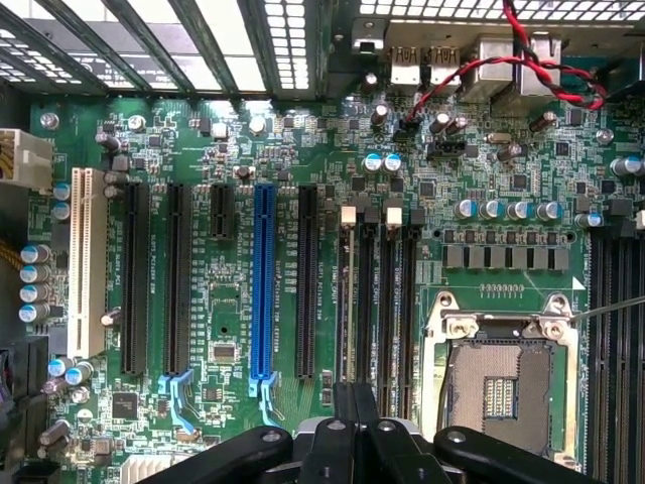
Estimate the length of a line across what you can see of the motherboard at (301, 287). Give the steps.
Actual span ~ 27.4 cm
Endpoints: (23, 291), (596, 283)
Span in the image = sqrt((596 - 23)**2 + (291 - 283)**2) = 573 px
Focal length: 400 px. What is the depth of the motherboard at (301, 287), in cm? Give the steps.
Depth = focal length * actual span / span in the image = 400 * 27.4 / 573 = 19.1 cm
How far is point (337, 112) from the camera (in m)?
0.194
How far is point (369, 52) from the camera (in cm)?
17.0
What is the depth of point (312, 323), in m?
0.189
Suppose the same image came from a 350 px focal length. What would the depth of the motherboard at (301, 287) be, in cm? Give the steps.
Depth = focal length * actual span / span in the image = 350 * 27.4 / 573 = 16.7 cm
